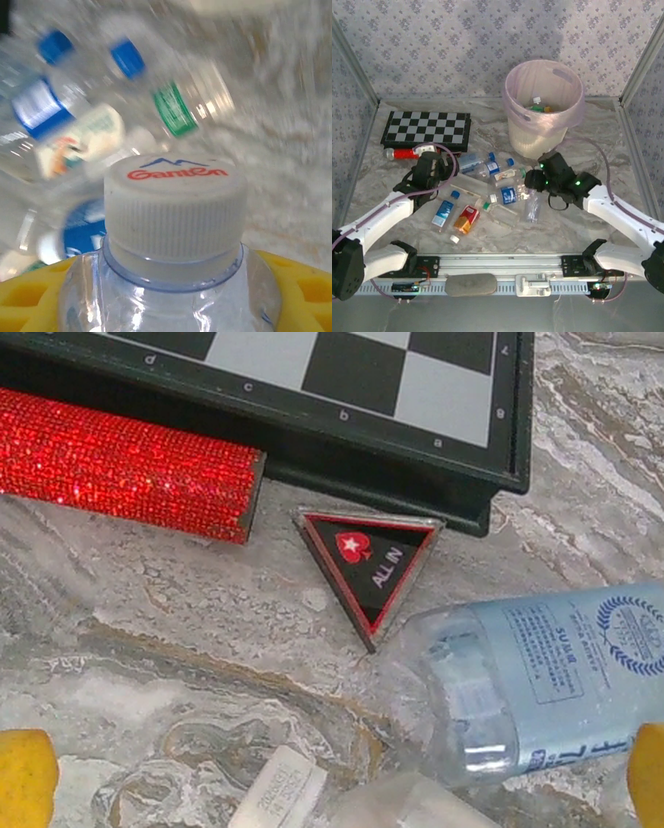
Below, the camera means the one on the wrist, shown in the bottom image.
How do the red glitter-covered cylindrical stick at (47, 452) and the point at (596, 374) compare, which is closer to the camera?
the red glitter-covered cylindrical stick at (47, 452)
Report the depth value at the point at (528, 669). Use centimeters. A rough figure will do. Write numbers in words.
eighteen centimetres
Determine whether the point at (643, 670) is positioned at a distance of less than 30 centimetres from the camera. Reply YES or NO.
YES
